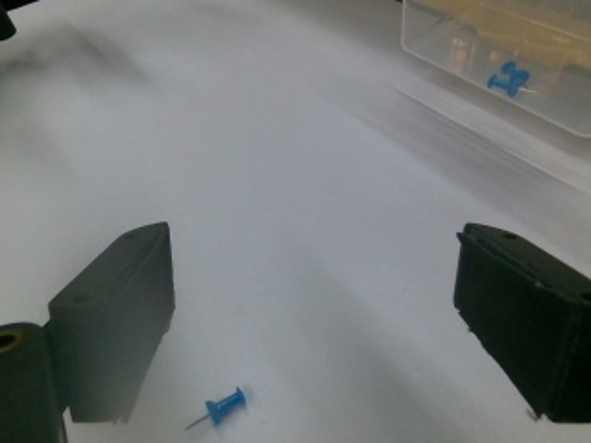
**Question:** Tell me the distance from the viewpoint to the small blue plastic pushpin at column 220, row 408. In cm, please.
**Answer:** About 14.1 cm.

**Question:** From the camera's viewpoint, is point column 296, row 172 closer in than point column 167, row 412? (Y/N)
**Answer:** N.

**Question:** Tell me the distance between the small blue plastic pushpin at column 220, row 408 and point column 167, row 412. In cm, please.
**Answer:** About 2.1 cm.

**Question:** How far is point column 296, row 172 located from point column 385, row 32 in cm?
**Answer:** About 15.0 cm.

